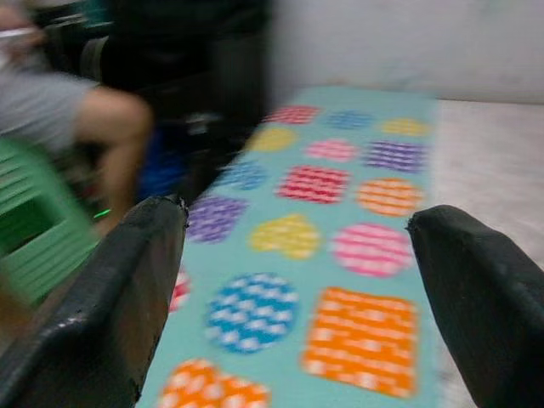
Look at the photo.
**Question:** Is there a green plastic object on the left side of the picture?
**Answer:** Yes, there is a green plastic object with slots on the left.

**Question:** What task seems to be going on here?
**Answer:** The open gripper is over a patterned surface with nothing held, so the exact task isn't clear.

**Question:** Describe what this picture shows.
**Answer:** Two dark gripper fingers frame a light teal surface printed with colorful patterned circles, squares and hearts, with a pale wall behind it and a person's bare leg and a green plastic object on the left.

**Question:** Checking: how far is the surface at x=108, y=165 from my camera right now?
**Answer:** 92.3 centimetres

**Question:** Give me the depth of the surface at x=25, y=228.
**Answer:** 91.3 centimetres

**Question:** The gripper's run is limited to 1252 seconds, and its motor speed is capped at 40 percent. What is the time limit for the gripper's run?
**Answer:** The run is limited to 1252 seconds.

